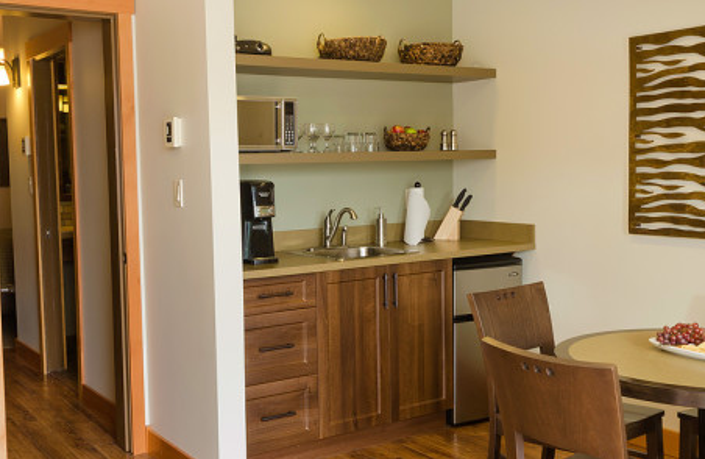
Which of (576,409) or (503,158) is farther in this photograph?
(503,158)

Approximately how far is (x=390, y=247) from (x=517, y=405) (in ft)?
7.88

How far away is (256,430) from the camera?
366cm

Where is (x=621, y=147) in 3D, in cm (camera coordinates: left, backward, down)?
(-131, -408, -40)

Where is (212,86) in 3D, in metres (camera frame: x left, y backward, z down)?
(0.56, -3.25, -0.57)

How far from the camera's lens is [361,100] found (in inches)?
183

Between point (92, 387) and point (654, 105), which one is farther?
point (92, 387)

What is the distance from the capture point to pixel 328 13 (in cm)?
449

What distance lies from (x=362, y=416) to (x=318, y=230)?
1.06m

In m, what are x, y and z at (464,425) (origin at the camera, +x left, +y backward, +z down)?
(-0.58, -4.39, 1.03)

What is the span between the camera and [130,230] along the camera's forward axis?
3919 mm

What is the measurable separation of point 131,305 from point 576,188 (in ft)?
7.62

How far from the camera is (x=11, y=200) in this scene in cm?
615

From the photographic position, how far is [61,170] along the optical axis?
17.0ft

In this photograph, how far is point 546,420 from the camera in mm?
2170

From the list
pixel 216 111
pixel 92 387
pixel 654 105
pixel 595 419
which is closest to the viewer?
pixel 595 419

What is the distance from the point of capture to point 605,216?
4173mm

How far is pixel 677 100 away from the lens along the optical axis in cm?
382

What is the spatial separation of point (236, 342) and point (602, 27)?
238 centimetres

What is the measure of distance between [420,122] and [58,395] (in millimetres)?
2746

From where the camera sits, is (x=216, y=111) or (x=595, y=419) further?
(x=216, y=111)

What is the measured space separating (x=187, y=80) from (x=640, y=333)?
79.7 inches

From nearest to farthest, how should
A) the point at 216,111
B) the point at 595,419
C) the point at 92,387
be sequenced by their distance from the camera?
the point at 595,419
the point at 216,111
the point at 92,387
